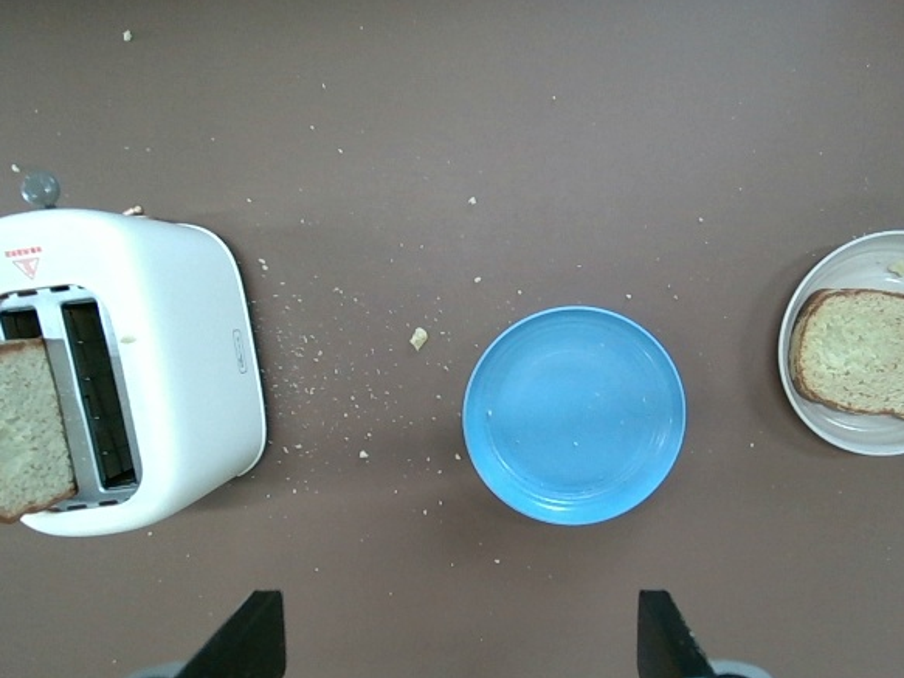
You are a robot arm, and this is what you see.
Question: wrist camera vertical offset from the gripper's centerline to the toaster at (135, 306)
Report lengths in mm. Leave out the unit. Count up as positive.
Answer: +88

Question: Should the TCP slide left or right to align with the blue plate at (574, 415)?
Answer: right

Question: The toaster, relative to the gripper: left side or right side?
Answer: left

